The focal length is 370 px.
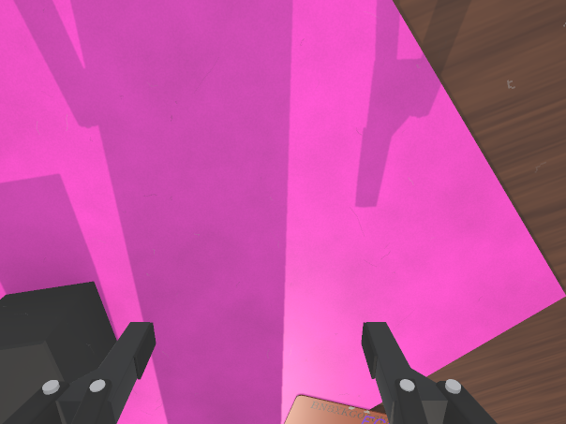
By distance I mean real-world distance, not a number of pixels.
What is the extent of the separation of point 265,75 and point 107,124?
0.236ft

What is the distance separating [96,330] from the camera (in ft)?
0.598

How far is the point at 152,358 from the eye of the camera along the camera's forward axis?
0.679ft

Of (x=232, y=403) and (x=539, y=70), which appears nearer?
(x=539, y=70)

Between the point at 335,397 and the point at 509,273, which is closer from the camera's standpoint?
the point at 509,273

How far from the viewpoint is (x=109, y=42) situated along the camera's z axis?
0.150 metres

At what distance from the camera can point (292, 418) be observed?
0.741 ft

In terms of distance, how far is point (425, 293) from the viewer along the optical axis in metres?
0.198

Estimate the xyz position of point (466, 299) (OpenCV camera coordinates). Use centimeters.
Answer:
(9.8, 4.7, 20.1)

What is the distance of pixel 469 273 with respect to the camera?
19.5cm

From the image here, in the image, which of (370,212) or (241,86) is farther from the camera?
(370,212)

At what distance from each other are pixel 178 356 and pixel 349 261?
0.356 ft

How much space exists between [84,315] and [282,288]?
0.314 feet

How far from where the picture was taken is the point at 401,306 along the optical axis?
201 millimetres

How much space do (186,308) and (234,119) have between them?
0.335 ft

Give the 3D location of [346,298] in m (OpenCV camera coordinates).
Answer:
(0.034, 0.046, 0.198)

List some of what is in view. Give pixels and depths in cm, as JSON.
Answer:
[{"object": "block", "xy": [38, 345], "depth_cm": 14.6}]

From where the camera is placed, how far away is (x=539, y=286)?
0.200 metres
